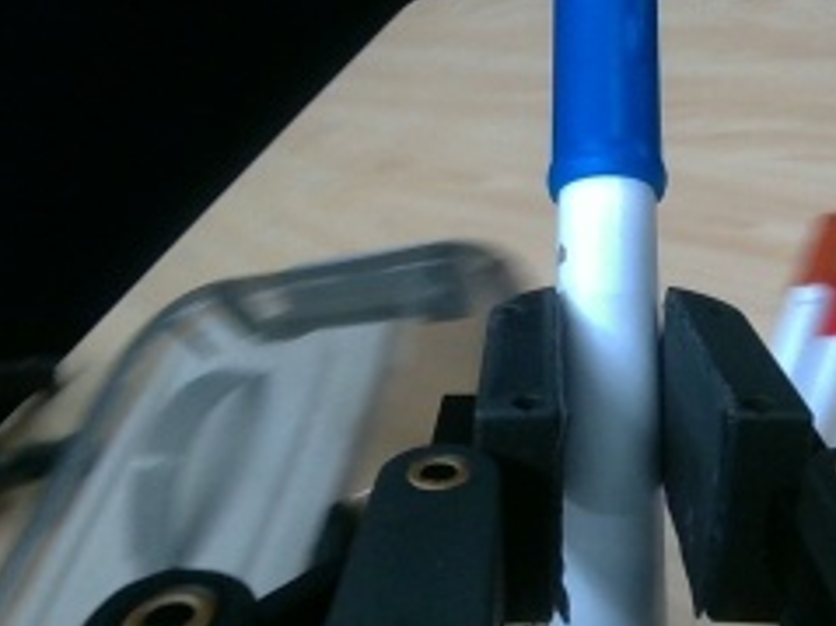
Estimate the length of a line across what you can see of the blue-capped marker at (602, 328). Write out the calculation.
Physical size ~ 1.1 cm
Endpoints: (568, 328), (655, 328)
Apparent size = 655 - 568 = 87 px
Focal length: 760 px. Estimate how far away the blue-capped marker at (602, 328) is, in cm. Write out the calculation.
Depth = focal length * physical size / apparent size = 760 * 1.1 / 87 = 9.6 cm
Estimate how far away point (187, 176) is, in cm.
82.4
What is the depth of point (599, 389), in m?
0.093
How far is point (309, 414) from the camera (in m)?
0.406
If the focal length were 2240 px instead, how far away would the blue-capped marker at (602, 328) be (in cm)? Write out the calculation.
Depth = focal length * physical size / apparent size = 2240 * 1.1 / 87 = 28.3 cm
